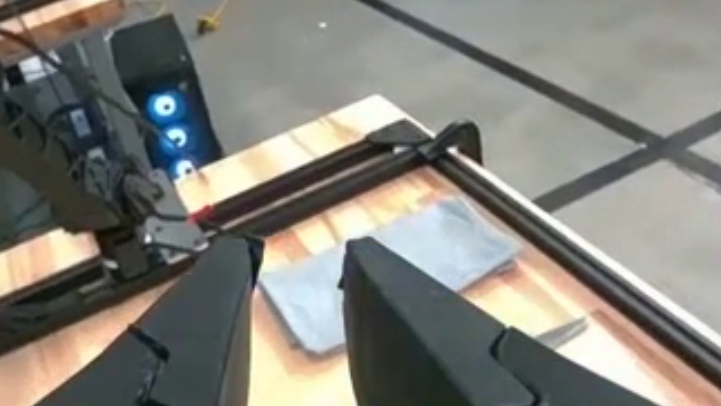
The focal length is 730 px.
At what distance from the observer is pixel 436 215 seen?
0.80 m

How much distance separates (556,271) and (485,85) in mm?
2061

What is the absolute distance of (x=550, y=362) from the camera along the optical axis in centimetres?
7.4

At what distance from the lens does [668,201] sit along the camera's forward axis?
2.08 m

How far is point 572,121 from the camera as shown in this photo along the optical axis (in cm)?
245.8

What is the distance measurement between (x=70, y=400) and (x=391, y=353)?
40 millimetres

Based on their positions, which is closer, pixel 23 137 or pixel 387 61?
pixel 23 137

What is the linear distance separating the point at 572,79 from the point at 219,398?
8.978 ft

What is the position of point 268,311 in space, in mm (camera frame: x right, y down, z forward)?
(-94, 108, 732)

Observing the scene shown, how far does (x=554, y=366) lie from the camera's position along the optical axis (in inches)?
2.86

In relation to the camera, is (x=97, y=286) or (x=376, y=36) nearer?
(x=97, y=286)

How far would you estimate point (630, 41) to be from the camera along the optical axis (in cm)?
281.5

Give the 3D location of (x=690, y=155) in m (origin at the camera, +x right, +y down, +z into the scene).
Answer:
(0.927, -0.143, 2.238)

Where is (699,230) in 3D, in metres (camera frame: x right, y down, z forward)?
(0.837, 0.065, 1.985)

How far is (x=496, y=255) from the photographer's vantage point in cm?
74.1

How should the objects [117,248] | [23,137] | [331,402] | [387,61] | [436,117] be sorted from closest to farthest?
1. [23,137]
2. [331,402]
3. [117,248]
4. [436,117]
5. [387,61]

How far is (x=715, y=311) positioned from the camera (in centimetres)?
177.5

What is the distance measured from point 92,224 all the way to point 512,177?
5.657ft

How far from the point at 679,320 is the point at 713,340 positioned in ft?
0.09

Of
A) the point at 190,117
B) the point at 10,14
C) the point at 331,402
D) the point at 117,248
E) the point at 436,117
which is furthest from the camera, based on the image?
the point at 436,117

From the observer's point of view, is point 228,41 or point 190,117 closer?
point 190,117

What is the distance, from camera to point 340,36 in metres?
3.24

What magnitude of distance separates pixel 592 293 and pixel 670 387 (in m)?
0.11
